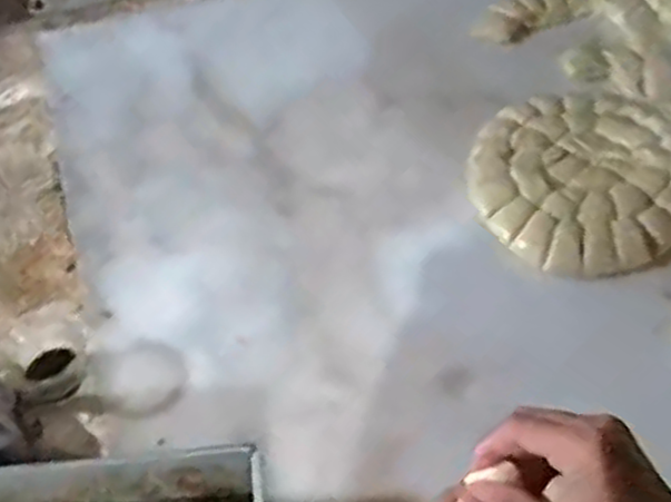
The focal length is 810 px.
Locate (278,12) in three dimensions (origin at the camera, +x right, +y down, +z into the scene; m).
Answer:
(-0.085, -0.356, 1.205)

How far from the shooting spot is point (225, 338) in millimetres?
797

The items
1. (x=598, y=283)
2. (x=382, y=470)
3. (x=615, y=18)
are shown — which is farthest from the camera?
(x=615, y=18)

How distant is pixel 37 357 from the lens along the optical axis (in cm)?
76.1

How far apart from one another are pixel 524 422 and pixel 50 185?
27.42 inches

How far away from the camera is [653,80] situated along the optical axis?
3.438ft

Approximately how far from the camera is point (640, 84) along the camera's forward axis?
3.438 ft

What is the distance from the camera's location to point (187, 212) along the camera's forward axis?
90.8 centimetres

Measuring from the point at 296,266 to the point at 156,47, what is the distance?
1.599ft

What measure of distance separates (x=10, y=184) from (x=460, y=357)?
1.874ft

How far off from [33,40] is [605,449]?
1007mm

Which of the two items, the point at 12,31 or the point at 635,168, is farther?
the point at 12,31

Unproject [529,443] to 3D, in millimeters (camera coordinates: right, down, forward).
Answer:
(109, 108, 463)

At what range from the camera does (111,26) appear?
1130mm

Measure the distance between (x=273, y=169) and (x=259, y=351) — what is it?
0.244 metres

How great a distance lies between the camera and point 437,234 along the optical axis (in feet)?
2.783

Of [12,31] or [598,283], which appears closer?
[598,283]

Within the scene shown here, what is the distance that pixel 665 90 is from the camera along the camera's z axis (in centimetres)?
102.7

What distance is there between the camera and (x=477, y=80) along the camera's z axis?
1149 millimetres

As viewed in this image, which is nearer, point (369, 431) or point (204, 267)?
point (369, 431)

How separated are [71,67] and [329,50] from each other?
1.243ft

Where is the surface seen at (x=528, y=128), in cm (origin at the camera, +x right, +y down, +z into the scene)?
(22.4, -14.2, 94.6)

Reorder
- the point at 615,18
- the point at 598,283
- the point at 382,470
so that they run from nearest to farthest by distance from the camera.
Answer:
the point at 382,470 → the point at 598,283 → the point at 615,18
